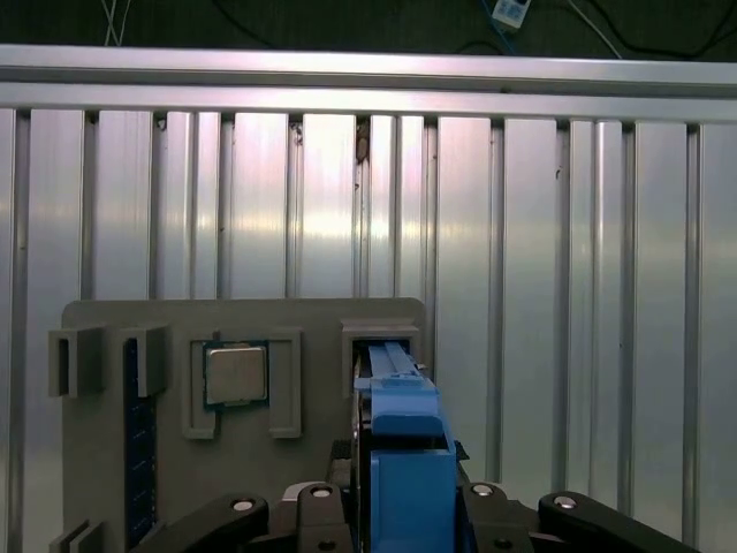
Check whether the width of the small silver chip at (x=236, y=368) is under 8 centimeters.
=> yes
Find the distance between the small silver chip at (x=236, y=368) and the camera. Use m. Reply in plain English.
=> The camera is separated from the small silver chip at (x=236, y=368) by 0.251 meters.
